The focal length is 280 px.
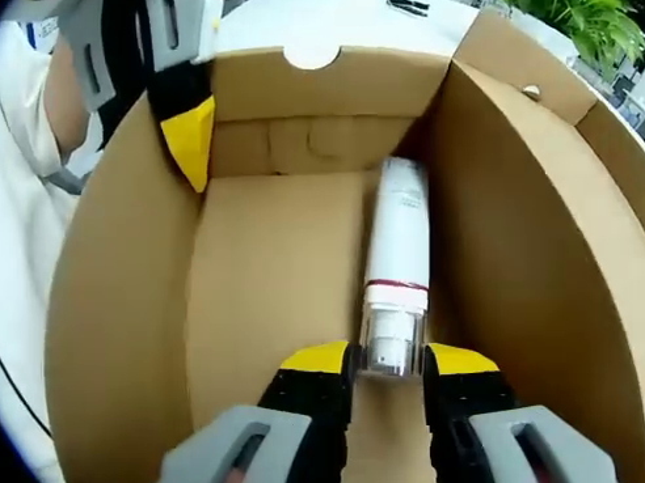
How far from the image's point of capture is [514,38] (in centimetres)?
9.8

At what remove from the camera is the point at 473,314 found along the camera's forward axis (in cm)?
11.4

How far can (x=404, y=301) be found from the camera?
0.114 meters

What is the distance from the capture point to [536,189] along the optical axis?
2.87 inches

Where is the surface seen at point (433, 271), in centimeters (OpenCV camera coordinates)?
(6.1, 1.8, 14.6)

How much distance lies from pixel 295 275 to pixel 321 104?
0.304 feet

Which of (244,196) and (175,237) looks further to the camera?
(244,196)

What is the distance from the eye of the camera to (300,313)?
0.444 ft

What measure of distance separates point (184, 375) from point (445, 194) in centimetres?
16.8

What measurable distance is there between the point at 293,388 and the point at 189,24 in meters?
0.135

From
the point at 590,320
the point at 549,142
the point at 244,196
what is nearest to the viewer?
the point at 590,320

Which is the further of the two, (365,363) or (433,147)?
(433,147)

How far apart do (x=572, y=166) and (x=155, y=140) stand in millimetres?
193

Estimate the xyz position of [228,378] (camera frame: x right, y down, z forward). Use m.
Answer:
(-0.048, 0.066, 0.118)

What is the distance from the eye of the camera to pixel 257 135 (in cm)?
15.2

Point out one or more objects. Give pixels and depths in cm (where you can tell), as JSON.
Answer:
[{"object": "open shoe box", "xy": [121, 295]}, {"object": "tube", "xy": [397, 244], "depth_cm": 12.8}, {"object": "desk", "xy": [331, 15], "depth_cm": 43.1}]

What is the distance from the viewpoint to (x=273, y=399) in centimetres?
6.9

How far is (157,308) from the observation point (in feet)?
0.351
